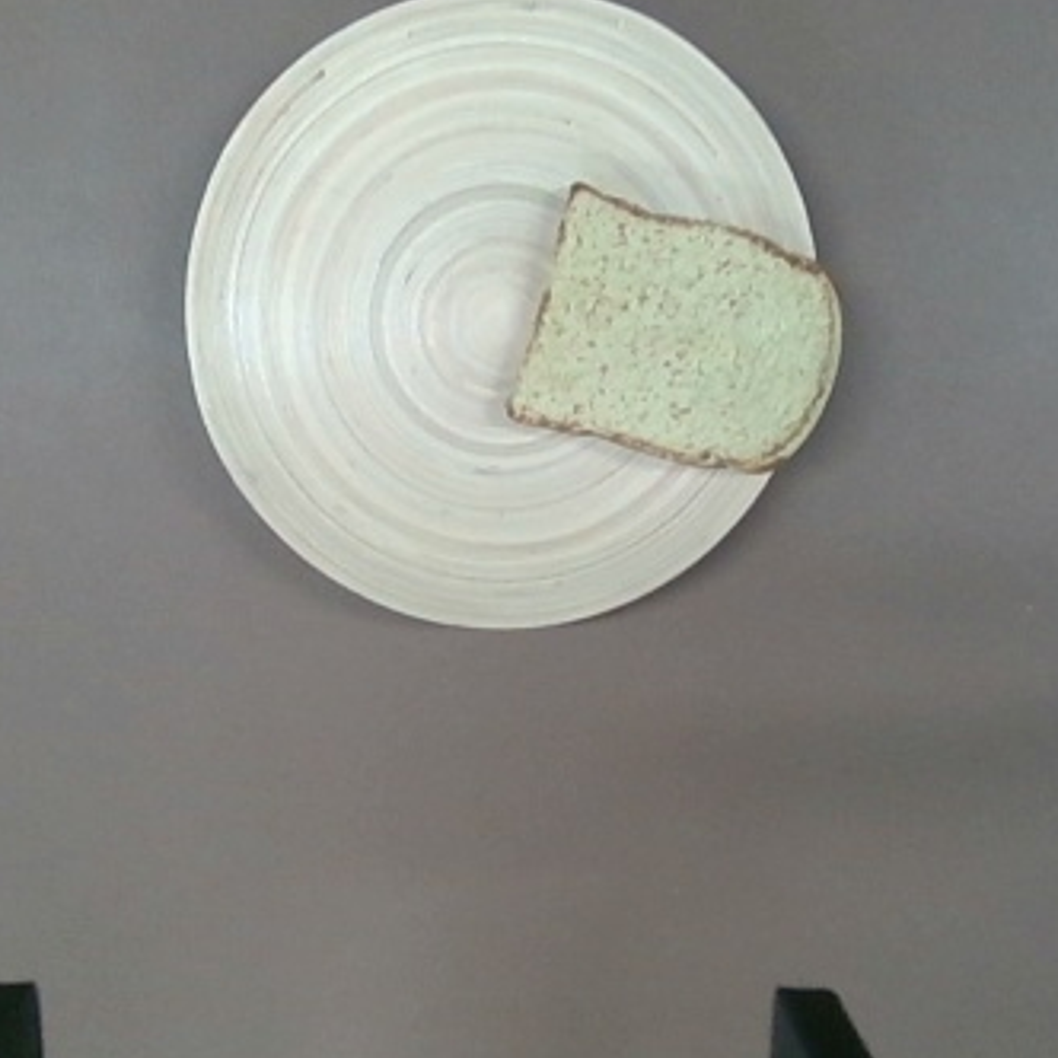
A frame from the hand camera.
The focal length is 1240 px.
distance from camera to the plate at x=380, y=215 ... 0.61 m
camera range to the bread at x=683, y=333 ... 0.58 m
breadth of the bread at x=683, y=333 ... 0.14 m
